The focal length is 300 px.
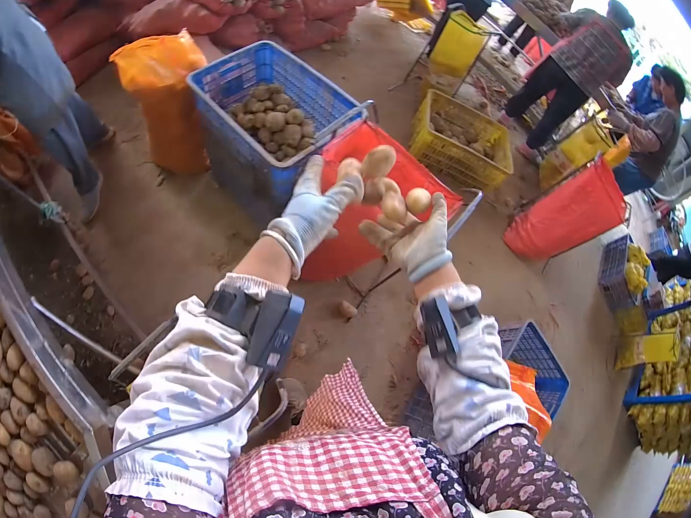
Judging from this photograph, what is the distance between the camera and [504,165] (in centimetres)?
133.8

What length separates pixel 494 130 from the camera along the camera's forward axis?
1.520 meters

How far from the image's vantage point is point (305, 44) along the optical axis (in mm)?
1616

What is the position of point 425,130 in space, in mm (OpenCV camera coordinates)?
(412, -626, 1362)

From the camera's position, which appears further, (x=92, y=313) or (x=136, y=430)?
(x=92, y=313)

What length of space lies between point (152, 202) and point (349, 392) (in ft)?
3.947

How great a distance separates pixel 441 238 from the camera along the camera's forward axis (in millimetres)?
407

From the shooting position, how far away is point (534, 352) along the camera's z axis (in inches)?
47.35

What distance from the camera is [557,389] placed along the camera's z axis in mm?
1097

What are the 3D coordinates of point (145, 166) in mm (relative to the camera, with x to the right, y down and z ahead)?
(-986, -489, 1222)

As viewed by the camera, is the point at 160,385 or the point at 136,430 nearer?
the point at 136,430

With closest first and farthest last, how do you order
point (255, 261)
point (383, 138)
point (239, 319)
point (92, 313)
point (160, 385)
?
point (160, 385), point (239, 319), point (255, 261), point (383, 138), point (92, 313)

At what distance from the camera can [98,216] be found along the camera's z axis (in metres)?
1.105

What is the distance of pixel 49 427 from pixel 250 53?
1.234 m

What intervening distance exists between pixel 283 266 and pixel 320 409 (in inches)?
20.91

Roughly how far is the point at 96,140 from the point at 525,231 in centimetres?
233.8

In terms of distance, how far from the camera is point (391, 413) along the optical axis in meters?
1.212

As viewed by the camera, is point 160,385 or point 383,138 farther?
point 383,138

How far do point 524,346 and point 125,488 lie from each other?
5.003 ft

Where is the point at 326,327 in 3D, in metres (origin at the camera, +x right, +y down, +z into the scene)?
(-0.075, 0.283, 1.222)

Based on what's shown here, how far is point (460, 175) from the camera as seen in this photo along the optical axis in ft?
4.874

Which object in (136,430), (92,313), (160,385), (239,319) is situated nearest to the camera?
(136,430)

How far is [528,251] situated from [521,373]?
735mm
